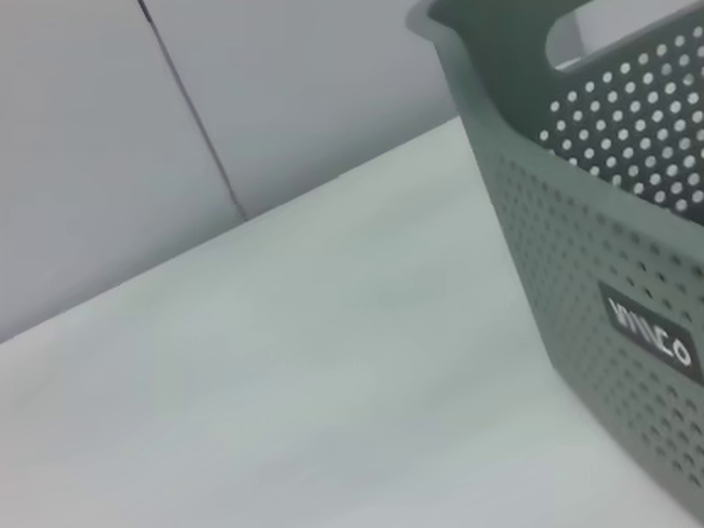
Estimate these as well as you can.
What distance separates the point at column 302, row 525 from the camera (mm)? Measured from the camera, the point at column 302, row 525 is 484mm away.
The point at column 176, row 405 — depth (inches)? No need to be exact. In camera coordinates, the point at column 176, row 405 has a depth of 25in.
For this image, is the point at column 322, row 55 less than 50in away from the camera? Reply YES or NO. YES
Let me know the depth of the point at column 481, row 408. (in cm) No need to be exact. In camera coordinates, the point at column 481, row 408 has a depth of 51cm.
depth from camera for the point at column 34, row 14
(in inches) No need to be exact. The estimated depth of the point at column 34, row 14 from the camera is 30in.
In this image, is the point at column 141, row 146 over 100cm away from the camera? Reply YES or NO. NO
